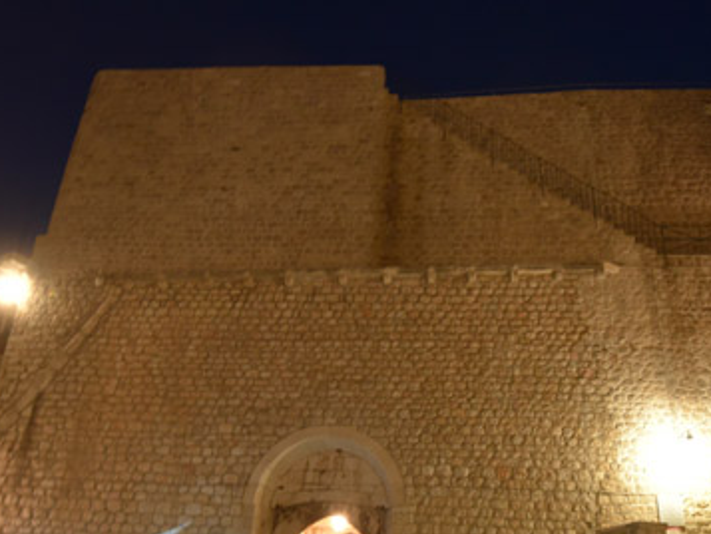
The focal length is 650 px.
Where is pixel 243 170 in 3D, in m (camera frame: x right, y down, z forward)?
(-2.50, -2.17, 15.82)

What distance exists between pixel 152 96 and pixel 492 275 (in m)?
9.79

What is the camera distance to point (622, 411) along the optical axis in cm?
1145

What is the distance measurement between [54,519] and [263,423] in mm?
3973

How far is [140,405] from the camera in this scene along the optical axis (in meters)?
12.7

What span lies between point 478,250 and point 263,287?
15.7 ft

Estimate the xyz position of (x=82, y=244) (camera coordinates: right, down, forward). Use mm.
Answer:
(-5918, -426, 15310)

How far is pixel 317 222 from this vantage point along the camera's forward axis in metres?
14.8

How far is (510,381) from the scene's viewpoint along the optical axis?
466 inches

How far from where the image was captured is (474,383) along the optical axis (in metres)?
11.9

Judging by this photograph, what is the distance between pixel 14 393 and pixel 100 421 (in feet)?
6.40

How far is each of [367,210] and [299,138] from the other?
272cm

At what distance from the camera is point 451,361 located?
40.0ft

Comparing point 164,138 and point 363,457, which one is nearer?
point 363,457

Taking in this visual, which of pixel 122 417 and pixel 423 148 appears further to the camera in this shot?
pixel 423 148

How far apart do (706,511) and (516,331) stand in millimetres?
4676

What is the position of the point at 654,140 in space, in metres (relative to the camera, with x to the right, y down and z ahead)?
(7.37, -3.10, 15.71)

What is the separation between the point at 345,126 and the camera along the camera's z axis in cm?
1610

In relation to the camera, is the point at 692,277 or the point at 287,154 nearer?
the point at 692,277

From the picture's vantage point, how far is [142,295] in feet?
46.1

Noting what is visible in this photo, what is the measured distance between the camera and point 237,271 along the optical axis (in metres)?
14.1
